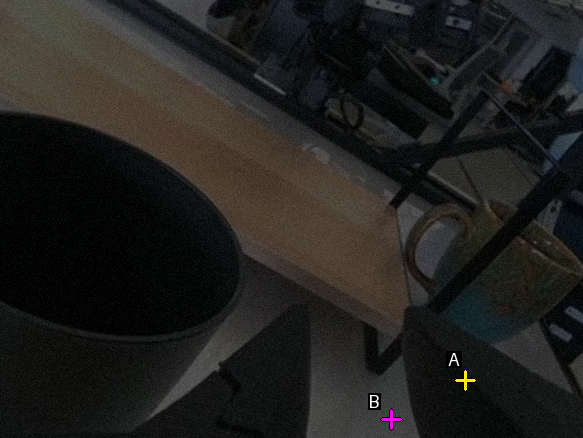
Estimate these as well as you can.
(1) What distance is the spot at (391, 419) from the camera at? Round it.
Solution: 31 centimetres
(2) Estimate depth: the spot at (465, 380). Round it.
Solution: 7 centimetres
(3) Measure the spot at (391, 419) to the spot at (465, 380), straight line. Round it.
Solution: 27 centimetres
